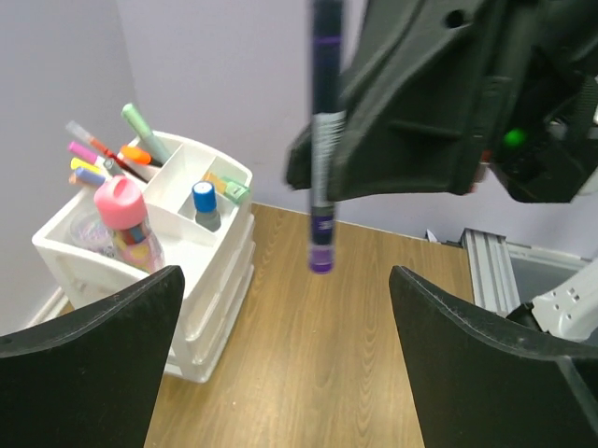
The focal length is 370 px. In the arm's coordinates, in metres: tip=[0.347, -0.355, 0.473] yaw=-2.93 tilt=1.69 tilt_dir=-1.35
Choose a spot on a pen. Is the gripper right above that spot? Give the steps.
Pen: pixel (327, 107)
Where the gripper would land: (285, 274)
Gap right in the image: about 0.008 m
Gap up in the image: about 0.001 m
Image right, in the arm's axes = (cos(yaw), sin(yaw)) = (cos(-2.93), sin(-2.93)) = (-0.978, -0.210)
Image up, in the arm's axes = (-sin(yaw), cos(yaw)) = (0.210, -0.978)
Move = gap right * image right + gap up * image up = 0.008 * (-0.978, -0.210) + 0.001 * (0.210, -0.978) = (-0.008, -0.003) m
Goal = tip + move = (0.347, -0.355) + (-0.008, -0.003) = (0.339, -0.358) m
Distance to move = sqrt((-0.008)^2 + (-0.003)^2) = 0.009 m
Lined up (within 0.02 m)? 0.009 < 0.02, so yes
